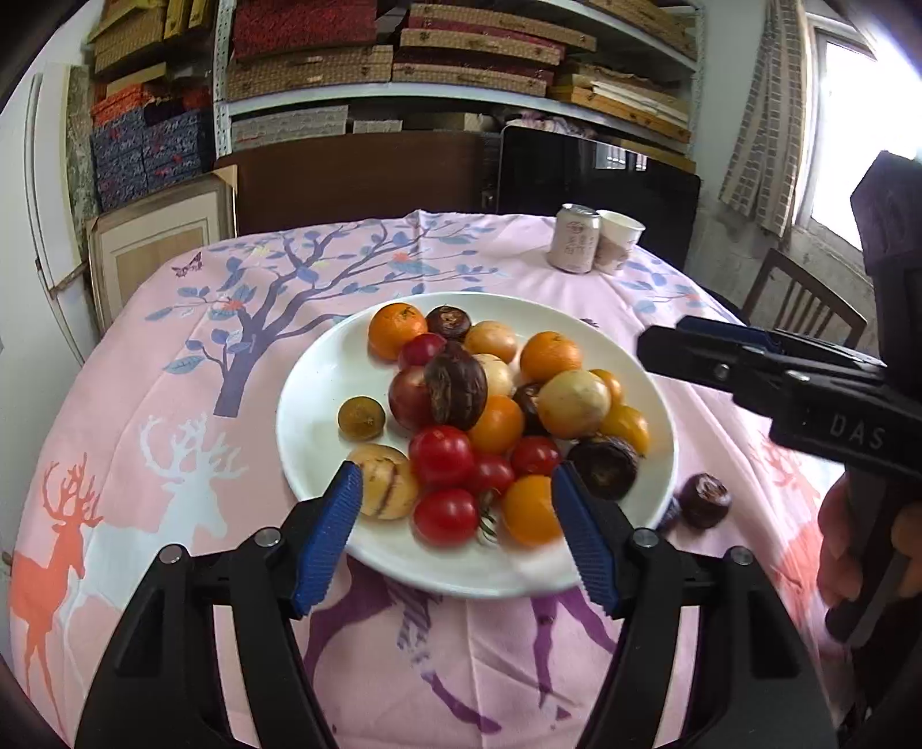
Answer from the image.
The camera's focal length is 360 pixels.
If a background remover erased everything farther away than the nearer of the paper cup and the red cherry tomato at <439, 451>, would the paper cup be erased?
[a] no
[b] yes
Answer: [b]
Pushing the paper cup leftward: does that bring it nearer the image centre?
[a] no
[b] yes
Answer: [b]
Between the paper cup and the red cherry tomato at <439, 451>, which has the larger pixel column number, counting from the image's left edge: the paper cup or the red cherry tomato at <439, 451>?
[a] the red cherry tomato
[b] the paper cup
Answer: [b]
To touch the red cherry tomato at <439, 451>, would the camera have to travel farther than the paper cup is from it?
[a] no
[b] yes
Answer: [a]
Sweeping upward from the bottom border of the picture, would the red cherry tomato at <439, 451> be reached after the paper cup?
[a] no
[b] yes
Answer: [a]
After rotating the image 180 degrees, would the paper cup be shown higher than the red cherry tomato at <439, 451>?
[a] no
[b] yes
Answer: [a]
